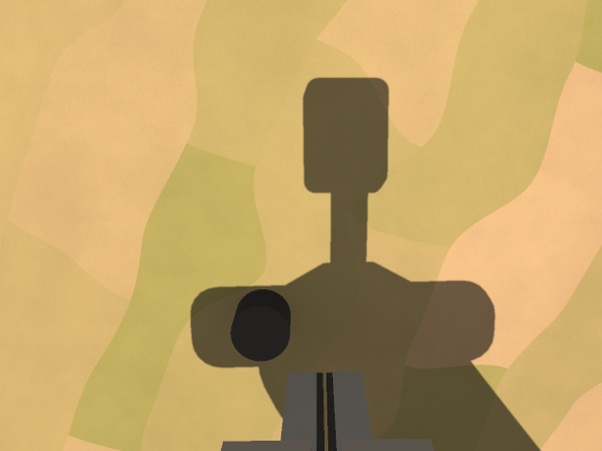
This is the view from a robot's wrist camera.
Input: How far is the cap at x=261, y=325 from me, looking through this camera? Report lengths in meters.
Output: 0.260
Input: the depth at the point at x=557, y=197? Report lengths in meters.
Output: 0.270
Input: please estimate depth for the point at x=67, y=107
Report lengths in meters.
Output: 0.261
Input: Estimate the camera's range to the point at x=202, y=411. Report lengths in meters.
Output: 0.294
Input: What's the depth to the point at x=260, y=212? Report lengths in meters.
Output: 0.271
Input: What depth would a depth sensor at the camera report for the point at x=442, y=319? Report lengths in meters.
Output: 0.283
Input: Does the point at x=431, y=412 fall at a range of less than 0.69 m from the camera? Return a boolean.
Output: true
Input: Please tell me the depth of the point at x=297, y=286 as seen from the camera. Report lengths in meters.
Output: 0.279
